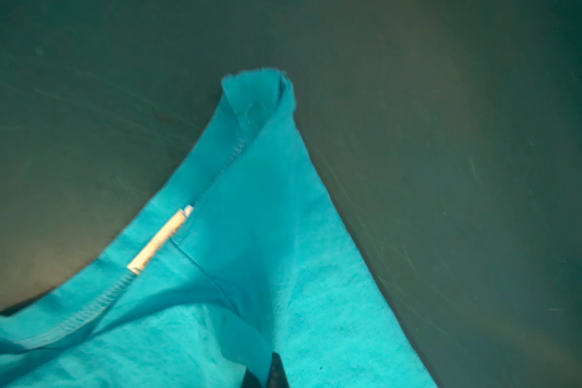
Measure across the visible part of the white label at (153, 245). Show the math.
Real size ≈ 4.5 cm
Opposite edges: (131, 271), (189, 205)
Apparent size = √((189 - 131)² + (271 - 205)²) = 88 px
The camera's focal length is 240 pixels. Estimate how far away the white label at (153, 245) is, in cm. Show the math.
Depth = focal length · real size / apparent size = 240 · 4.5 / 88 = 12.3 cm
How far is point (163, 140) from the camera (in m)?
0.12
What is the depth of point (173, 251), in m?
0.13
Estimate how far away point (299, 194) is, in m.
0.14
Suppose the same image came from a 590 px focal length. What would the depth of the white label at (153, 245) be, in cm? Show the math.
Depth = focal length · real size / apparent size = 590 · 4.5 / 88 = 30.2 cm
